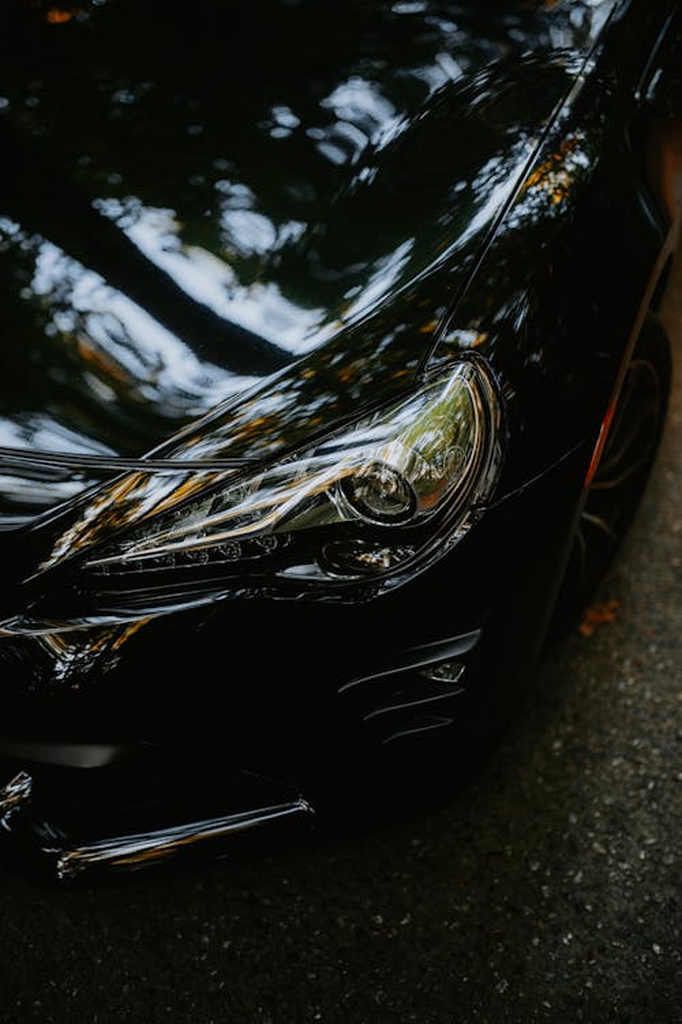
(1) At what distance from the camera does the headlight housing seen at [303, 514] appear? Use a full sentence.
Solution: From the look of it, the headlight housing seen at [303, 514] is 5.1 ft from the camera.
